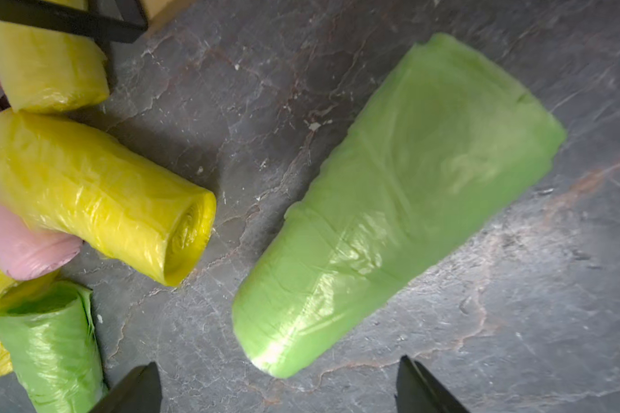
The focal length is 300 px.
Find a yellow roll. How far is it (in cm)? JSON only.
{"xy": [68, 177], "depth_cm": 16.0}
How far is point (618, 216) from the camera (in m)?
0.12
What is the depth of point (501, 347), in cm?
14.5
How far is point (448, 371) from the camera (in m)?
0.16
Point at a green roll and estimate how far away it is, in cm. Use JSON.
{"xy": [453, 140], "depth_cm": 9.1}
